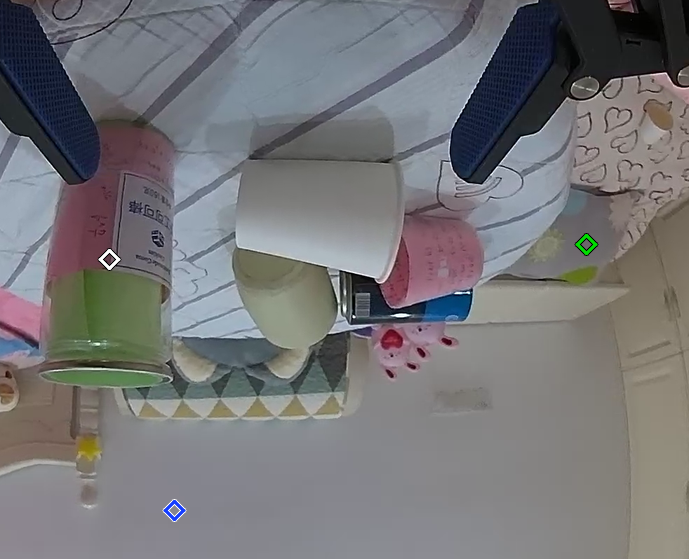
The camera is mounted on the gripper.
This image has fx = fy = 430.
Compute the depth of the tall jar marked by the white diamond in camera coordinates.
Around 17.2 centimeters.
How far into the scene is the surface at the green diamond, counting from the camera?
Around 113.3 centimeters.
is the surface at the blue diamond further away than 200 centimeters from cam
No.
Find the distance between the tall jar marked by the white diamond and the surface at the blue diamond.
Around 126.8 centimeters.
